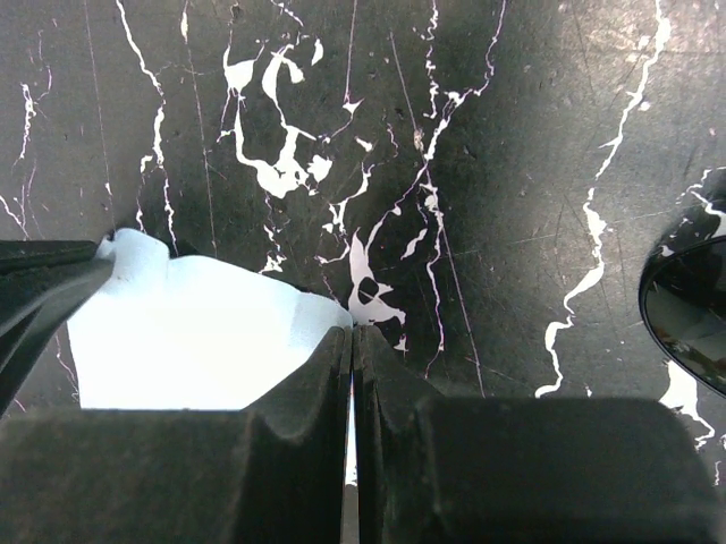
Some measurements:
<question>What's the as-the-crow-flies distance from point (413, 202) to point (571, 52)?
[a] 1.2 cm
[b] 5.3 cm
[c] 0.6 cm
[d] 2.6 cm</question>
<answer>[b] 5.3 cm</answer>
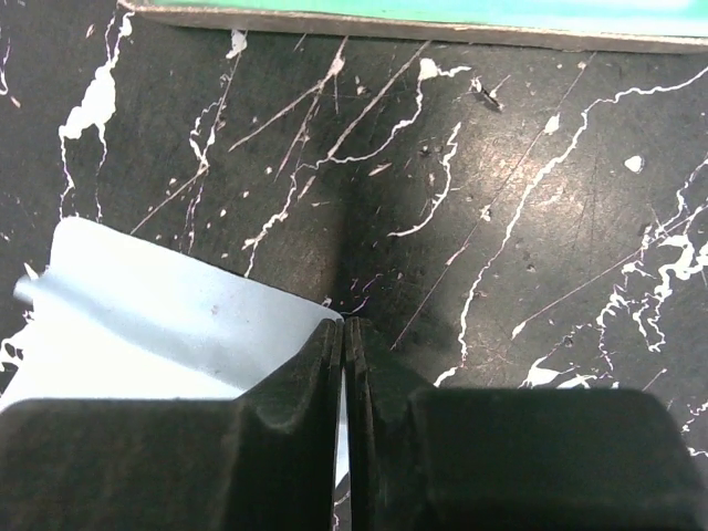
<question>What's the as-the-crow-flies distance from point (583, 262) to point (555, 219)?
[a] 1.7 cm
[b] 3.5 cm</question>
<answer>[a] 1.7 cm</answer>
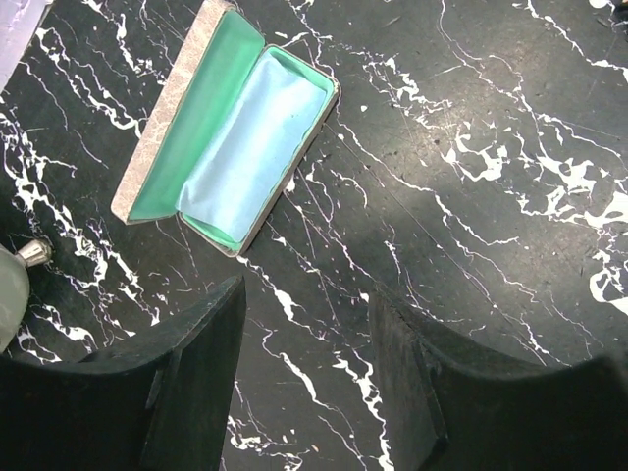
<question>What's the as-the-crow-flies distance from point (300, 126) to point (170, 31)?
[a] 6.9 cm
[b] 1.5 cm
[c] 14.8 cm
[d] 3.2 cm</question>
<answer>[c] 14.8 cm</answer>
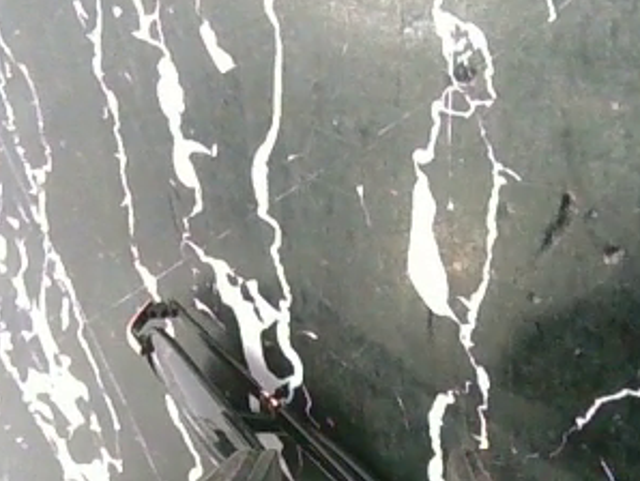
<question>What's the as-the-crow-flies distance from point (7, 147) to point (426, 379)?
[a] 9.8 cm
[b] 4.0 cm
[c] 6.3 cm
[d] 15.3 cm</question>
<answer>[d] 15.3 cm</answer>
